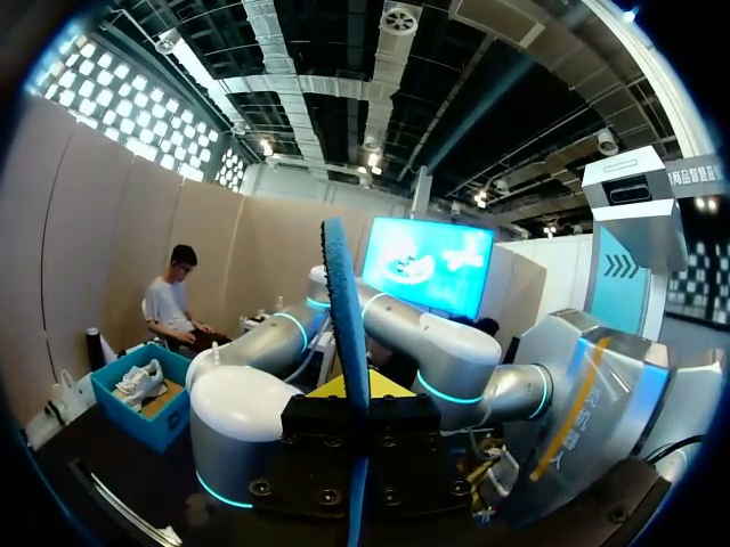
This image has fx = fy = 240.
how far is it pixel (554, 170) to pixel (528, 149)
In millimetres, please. The distance is about 713 mm.
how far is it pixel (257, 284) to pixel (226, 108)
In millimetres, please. The distance is about 4656 mm.
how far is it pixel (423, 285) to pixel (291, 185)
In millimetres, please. The distance is about 6692 mm.
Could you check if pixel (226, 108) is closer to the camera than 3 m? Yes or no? no
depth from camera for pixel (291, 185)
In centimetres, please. 707.6 cm, roughly.
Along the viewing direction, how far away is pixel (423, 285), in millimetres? It's 1794 mm away.
